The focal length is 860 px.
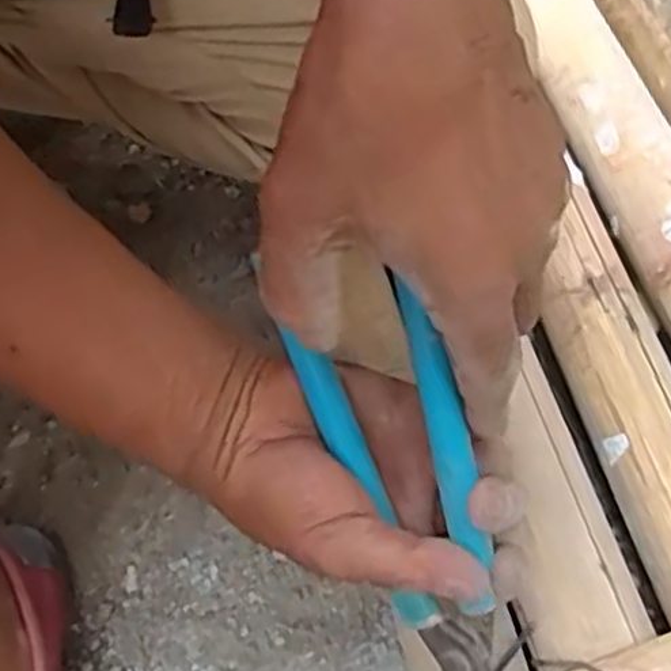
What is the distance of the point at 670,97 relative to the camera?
553mm

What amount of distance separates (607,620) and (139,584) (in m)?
0.265

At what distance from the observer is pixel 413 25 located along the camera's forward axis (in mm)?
230

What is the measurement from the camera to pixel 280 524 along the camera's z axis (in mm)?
339

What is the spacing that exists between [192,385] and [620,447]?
23.2 cm

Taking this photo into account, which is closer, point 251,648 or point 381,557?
point 381,557

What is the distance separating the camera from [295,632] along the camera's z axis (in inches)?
19.09

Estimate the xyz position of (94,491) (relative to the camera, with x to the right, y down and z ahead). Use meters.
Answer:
(-0.143, 0.093, 0.536)

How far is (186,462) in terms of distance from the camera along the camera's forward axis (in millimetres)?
353

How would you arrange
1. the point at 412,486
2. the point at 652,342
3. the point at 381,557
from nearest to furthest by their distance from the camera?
the point at 381,557 → the point at 412,486 → the point at 652,342

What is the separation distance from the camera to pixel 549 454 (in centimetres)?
43.8

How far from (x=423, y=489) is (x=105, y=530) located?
235mm

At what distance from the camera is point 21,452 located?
556mm

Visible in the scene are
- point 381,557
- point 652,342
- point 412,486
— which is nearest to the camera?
point 381,557

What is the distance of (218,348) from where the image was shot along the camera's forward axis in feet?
1.165

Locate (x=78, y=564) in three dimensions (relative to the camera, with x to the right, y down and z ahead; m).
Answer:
(-0.148, 0.132, 0.518)

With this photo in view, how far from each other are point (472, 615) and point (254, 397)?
0.423 ft

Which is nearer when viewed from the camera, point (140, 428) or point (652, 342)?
point (140, 428)

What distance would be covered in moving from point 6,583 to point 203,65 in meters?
0.274

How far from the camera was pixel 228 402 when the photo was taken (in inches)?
13.92

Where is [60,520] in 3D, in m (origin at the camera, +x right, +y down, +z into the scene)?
(-0.162, 0.110, 0.533)

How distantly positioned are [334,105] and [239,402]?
0.154 metres

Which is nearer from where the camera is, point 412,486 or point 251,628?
point 412,486
